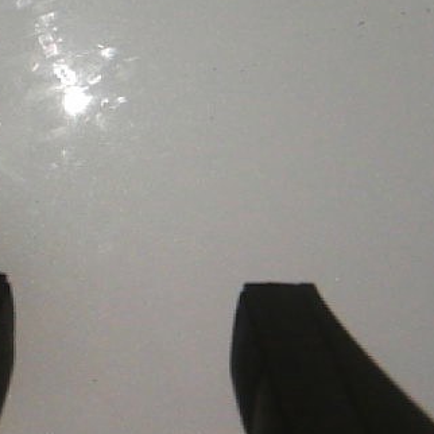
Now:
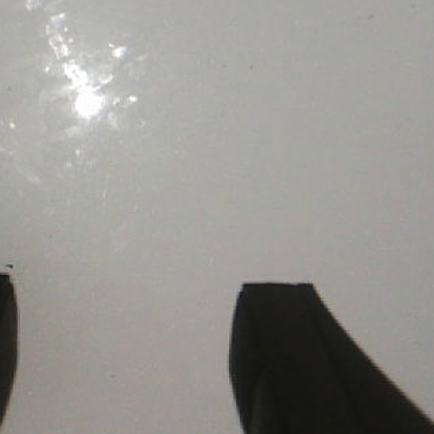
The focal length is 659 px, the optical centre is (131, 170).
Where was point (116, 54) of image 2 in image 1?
[105, 55]
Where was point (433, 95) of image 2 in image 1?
[422, 101]
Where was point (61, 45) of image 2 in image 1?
[50, 44]
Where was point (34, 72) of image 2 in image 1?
[21, 71]
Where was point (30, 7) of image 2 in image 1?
[20, 5]
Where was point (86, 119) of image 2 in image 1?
[74, 119]
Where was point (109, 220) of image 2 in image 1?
[96, 221]
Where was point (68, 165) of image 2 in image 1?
[54, 165]
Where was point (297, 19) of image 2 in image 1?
[287, 23]
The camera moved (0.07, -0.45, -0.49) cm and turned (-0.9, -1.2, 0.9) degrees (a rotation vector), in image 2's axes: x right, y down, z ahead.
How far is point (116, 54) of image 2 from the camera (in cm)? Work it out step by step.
In image 1: (105, 55)
Lens distortion: small
With the camera's turn undone = (105, 55) rotated by (0.9, 1.2, -0.9) degrees = (117, 45)
Disparity in y = 45 - 54 = -9 px, too small to triangulate
Estimated depth ≈ 34.7 cm
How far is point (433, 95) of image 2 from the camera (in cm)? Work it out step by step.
In image 1: (422, 101)
Lens distortion: small
With the camera's turn undone = (422, 101) rotated by (0.9, 1.2, -0.9) degrees = (438, 85)
Disparity in y = 85 - 95 = -10 px
Pixels from centre = 85 - 170 = -85 px
Depth = (focal length * move down - pixels from centre * move ahead) / disparity = (659 * (-0.45) - (-85) * (-0.49)) / (-10) = (-296.55 - 41.65) / (-10) = -338.2 / (-10) = 33.8 cm
